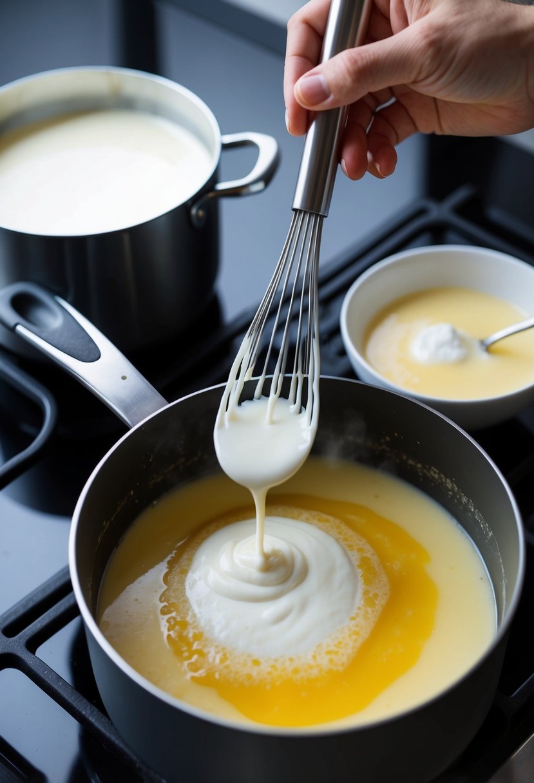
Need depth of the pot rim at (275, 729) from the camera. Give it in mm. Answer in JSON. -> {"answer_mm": 530}
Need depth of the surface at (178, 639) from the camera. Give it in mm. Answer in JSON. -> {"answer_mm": 649}
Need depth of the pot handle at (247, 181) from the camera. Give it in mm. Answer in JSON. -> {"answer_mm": 776}
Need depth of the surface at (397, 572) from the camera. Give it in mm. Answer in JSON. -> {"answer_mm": 688}
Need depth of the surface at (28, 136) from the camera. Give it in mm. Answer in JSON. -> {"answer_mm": 839}
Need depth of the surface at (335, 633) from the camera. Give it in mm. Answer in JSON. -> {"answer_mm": 649}
